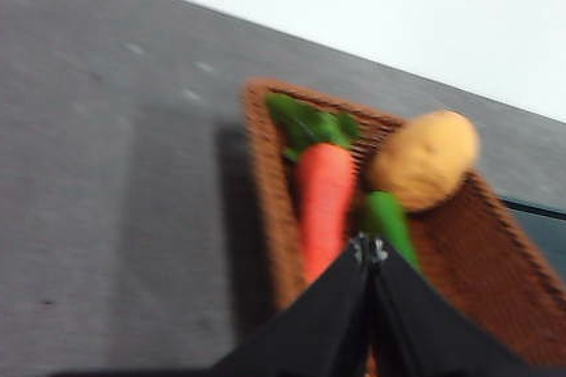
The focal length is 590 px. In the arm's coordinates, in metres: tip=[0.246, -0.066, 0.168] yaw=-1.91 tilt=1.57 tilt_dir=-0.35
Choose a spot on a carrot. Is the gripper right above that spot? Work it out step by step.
Carrot: at (325, 210)
Spot straight below the gripper: below the picture
Gap right in the picture ≈ 0.018 m
Gap up in the picture ≈ 0.208 m
Picture right, in the arm's axes = (cos(yaw), sin(yaw)) = (cos(-1.91), sin(-1.91)) = (-0.333, -0.943)
Picture up, in the arm's axes = (-sin(yaw), cos(yaw)) = (0.943, -0.333)
Move = gap right × picture right + gap up × picture up = 0.018 × (-0.333, -0.943) + 0.208 × (0.943, -0.333) = (0.190, -0.086) m
New position = tip + move = (0.246, -0.066) + (0.190, -0.086) = (0.436, -0.152) m
Length of the move = √(0.190² + (-0.086)²) = 0.209 m
Lined up (within 0.02 m)? 0.209 ≥ 0.02, so no
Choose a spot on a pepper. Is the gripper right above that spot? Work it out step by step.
Pepper: at (389, 225)
Spot straight below the gripper: below the picture
Gap right in the picture ≈ 0.061 m
Gap up in the picture ≈ 0.220 m
Picture right, in the arm's axes = (cos(yaw), sin(yaw)) = (cos(-1.91), sin(-1.91)) = (-0.333, -0.943)
Picture up, in the arm's axes = (-sin(yaw), cos(yaw)) = (0.943, -0.333)
Move = gap right × picture right + gap up × picture up = 0.061 × (-0.333, -0.943) + 0.220 × (0.943, -0.333) = (0.187, -0.131) m
New position = tip + move = (0.246, -0.066) + (0.187, -0.131) = (0.433, -0.197) m
Length of the move = √(0.187² + (-0.131)²) = 0.228 m
Lined up (within 0.02 m)? 0.228 ≥ 0.02, so no
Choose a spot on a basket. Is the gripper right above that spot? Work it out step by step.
Basket: at (491, 279)
Spot straight below the gripper: below the picture
Gap right in the picture ≈ 0.141 m
Gap up in the picture ≈ 0.223 m
Picture right, in the arm's axes = (cos(yaw), sin(yaw)) = (cos(-1.91), sin(-1.91)) = (-0.333, -0.943)
Picture up, in the arm's axes = (-sin(yaw), cos(yaw)) = (0.943, -0.333)
Move = gap right × picture right + gap up × picture up = 0.141 × (-0.333, -0.943) + 0.223 × (0.943, -0.333) = (0.163, -0.207) m
New position = tip + move = (0.246, -0.066) + (0.163, -0.207) = (0.409, -0.273) m
Length of the move = √(0.163² + (-0.207)²) = 0.263 m
Lined up (within 0.02 m)? 0.263 ≥ 0.02, so no
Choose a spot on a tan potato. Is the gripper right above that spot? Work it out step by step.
Tan potato: at (426, 160)
Spot straight below the gripper: below the picture
Gap right in the picture ≈ 0.080 m
Gap up in the picture ≈ 0.286 m
Picture right, in the arm's axes = (cos(yaw), sin(yaw)) = (cos(-1.91), sin(-1.91)) = (-0.333, -0.943)
Picture up, in the arm's axes = (-sin(yaw), cos(yaw)) = (0.943, -0.333)
Move = gap right × picture right + gap up × picture up = 0.080 × (-0.333, -0.943) + 0.286 × (0.943, -0.333) = (0.243, -0.171) m
New position = tip + move = (0.246, -0.066) + (0.243, -0.171) = (0.489, -0.237) m
Length of the move = √(0.243² + (-0.171)²) = 0.297 m
Lined up (within 0.02 m)? 0.297 ≥ 0.02, so no
